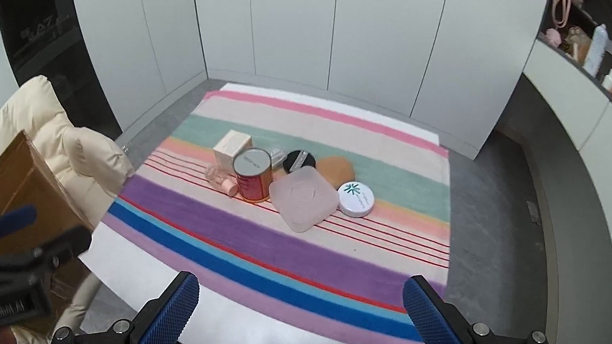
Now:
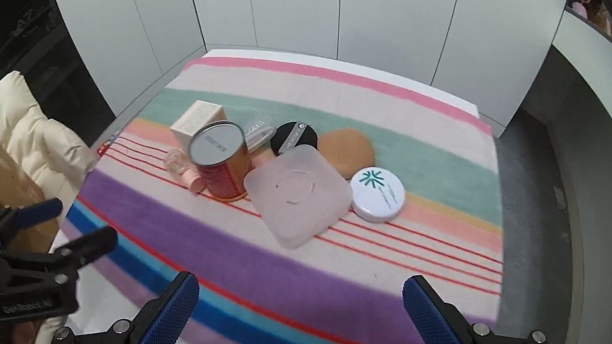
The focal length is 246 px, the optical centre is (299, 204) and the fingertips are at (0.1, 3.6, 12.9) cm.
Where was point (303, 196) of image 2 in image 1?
[307, 199]
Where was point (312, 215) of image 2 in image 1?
[313, 212]
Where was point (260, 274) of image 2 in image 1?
[279, 249]
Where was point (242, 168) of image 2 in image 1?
[268, 179]
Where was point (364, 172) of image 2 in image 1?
[347, 184]
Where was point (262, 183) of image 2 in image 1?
[279, 190]
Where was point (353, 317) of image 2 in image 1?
[341, 276]
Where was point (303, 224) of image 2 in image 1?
[307, 217]
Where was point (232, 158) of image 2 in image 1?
[264, 172]
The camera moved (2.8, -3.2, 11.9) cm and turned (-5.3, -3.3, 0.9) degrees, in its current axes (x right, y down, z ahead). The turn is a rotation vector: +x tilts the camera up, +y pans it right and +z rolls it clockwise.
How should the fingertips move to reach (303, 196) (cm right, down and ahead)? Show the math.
In image 1: (307, 199)
Lens distortion: small
Without the rotation = (307, 199) rotated by (5.3, 3.3, -0.9) degrees = (321, 176)
Parallax in y = 176 - 196 = -20 px
Pixels from centre = 176 - 204 = -28 px
Depth = (focal length * move down - pixels from centre * move ahead) / parallax = (246 * (-3.2) - (-28) * 11.9) / (-20) = (-787.2 - (-333.2)) / (-20) = -454 / (-20) = 22.7 cm
Right of the camera = (x - centre x) * depth / focal length = (303 - 299) * 22.7 / 246 = 0.4 cm
Down from the camera = (y - centre y) * depth / focal length = (196 - 204) * 22.7 / 246 = -0.7 cm
From the fingertips = (right, down, depth) - fingertips = (0.4, -0.7, 22.7) - (0.1, 3.6, 12.9) = (0.3, -4.3, 9.8) cm
If I closed now, would that point be between the fingertips? no
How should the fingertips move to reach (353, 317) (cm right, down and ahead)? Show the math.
In image 1: (341, 276)
Lens distortion: too large to triangulate
Depth by eye: about 18.6 cm
Right of the camera: about 4.6 cm
Down from the camera: about 9.4 cm
From the fingertips = (right, down, depth) - fingertips = (4.6, 9.4, 18.6) - (0.1, 3.6, 12.9) = (4.5, 5.8, 5.7) cm
If I closed now, would that point be between the fingertips? no
